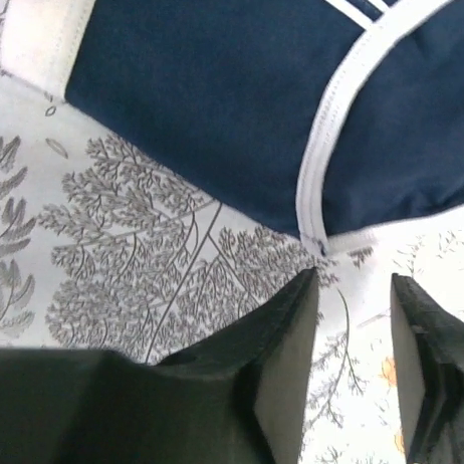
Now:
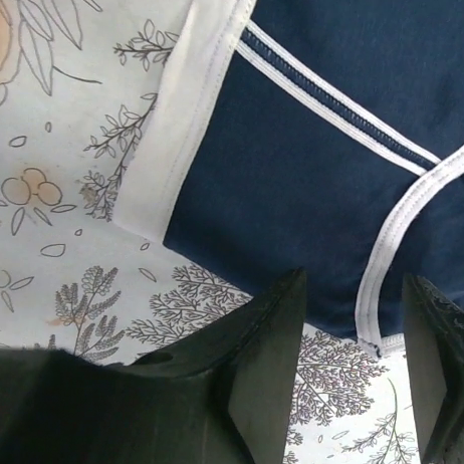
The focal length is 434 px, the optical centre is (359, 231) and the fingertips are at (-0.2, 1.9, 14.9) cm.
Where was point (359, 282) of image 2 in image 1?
[299, 165]
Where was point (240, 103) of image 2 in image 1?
out of view
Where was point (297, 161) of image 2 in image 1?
[222, 1]
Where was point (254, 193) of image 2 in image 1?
[173, 42]
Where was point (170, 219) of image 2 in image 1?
[72, 68]
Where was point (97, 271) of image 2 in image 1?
out of view
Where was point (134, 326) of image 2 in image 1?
[46, 213]
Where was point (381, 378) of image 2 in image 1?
[330, 289]
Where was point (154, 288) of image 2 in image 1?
[66, 166]
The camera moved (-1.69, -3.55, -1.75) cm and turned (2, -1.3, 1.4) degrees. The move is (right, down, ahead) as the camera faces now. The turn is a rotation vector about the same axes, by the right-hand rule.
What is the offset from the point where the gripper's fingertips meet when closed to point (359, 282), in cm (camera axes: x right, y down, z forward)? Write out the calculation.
In image 1: (299, 165)
Lens distortion: small
Without the rotation = (299, 165) rotated by (-2, 1.3, -1.4) degrees = (308, 182)
Parallax in y = 182 - 282 = -100 px
Pixels from centre = 182 - 231 = -49 px
Depth = (focal length · move down - pixels from centre · move ahead) / parallax = (434 · (-3.55) - (-49) · (-1.75)) / (-100) = (-1540.7 - 85.75) / (-100) = -1626.45 / (-100) = 16.3 cm
Right of the camera = (x - centre x) · depth / focal length = (359 - 359) · 16.3 / 434 = 0.0 cm
Down from the camera = (y - centre y) · depth / focal length = (282 - 231) · 16.3 / 434 = 1.9 cm
Offset = (right, down, depth) - fingertips = (0.0, 1.9, 16.3) - (-0.2, 1.9, 14.9) = (0.2, 0.0, 1.4) cm
Would the fingertips close on that exact spot? maybe
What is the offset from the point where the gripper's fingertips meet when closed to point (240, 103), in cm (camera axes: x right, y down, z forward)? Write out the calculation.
In image 1: out of view, so can't triangulate
Estimated depth ≈ 13.1 cm
Right of the camera = (x - centre x) · depth / focal length = (240 - 359) · 13.1 / 434 = -3.6 cm
Down from the camera = (y - centre y) · depth / focal length = (103 - 231) · 13.1 / 434 = -3.9 cm
Offset = (right, down, depth) - fingertips = (-3.6, -3.9, 13.1) - (-0.2, 1.9, 14.9) = (-3.4, -5.8, -1.8) cm
Would the fingertips close on that exact spot? no
